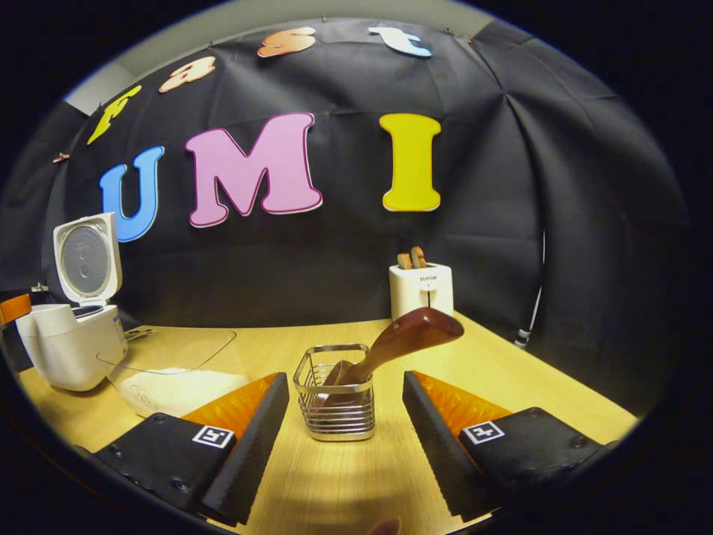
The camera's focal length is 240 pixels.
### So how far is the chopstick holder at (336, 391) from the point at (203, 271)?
59.5 cm.

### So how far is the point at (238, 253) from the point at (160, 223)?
28.8 cm.

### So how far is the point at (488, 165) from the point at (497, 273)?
36.0 cm.

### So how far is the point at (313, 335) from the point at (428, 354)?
31.5 cm.

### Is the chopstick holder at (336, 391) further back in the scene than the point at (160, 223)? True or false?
False.

